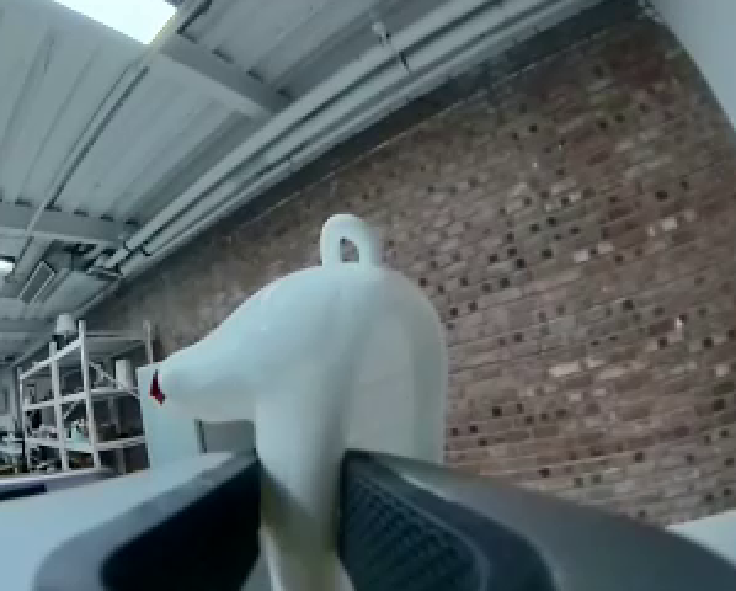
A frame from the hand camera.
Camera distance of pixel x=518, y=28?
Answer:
~136.7 centimeters
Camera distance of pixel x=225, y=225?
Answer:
~242.9 centimeters
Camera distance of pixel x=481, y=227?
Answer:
~160.8 centimeters
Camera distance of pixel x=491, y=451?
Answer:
~155.1 centimeters
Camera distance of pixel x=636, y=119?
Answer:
~128.7 centimeters
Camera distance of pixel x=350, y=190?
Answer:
~193.9 centimeters
